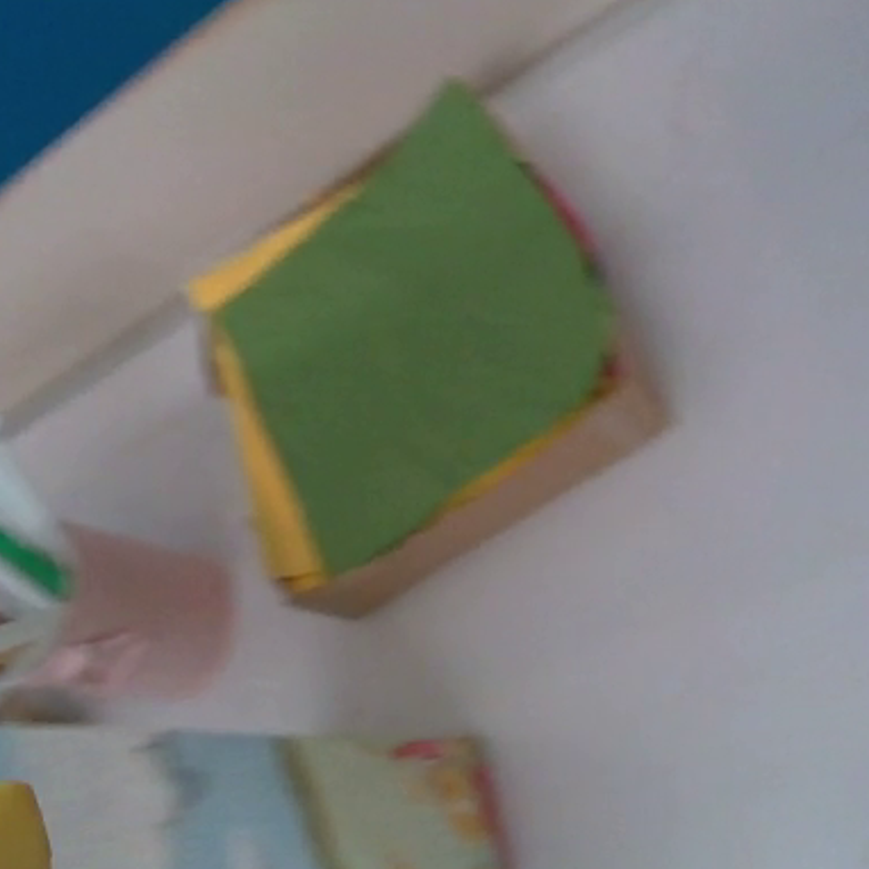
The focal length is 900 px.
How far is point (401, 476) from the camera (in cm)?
43.4
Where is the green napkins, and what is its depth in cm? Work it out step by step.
Position in the image: (424, 344)
Opposite edges: (268, 433), (556, 214)
Span in the image = sqrt((556 - 268)**2 + (433 - 214)**2) = 362 px
True span ~ 18.9 cm
Depth = focal length * true span / span in the image = 900 * 18.9 / 362 = 47.0 cm
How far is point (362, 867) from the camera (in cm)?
31.1
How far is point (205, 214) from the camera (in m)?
0.60
